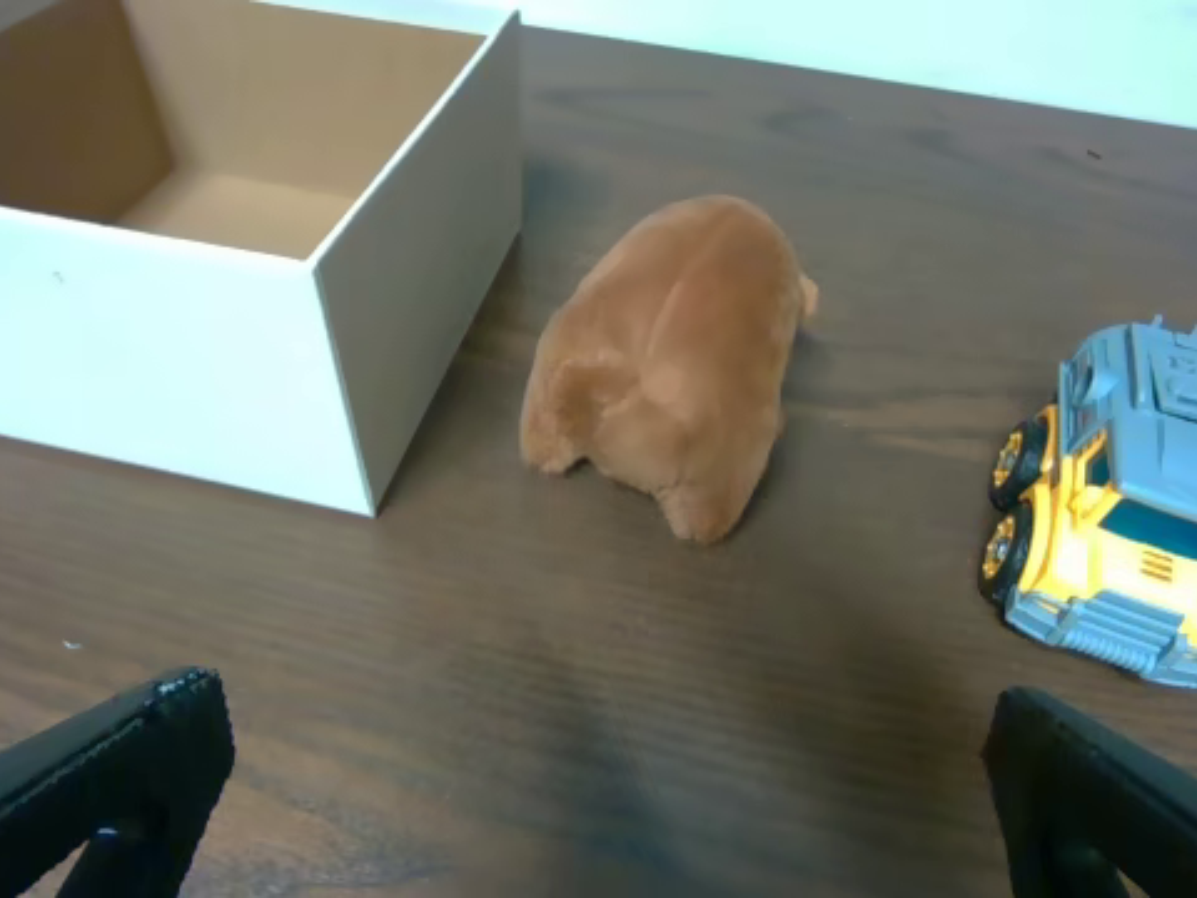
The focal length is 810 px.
1. Does a 10 cm opening suffice to grasp the brown plush toy seen at (667, 337) across its width? (Y/N)
Y
2. If I drew a straight line from the brown plush toy seen at (667, 337) to the yellow-and-blue toy truck seen at (1125, 475), how long would it be, in cm? Use a full sentence.
The 3D distance between the brown plush toy seen at (667, 337) and the yellow-and-blue toy truck seen at (1125, 475) comes to 13.2 cm.
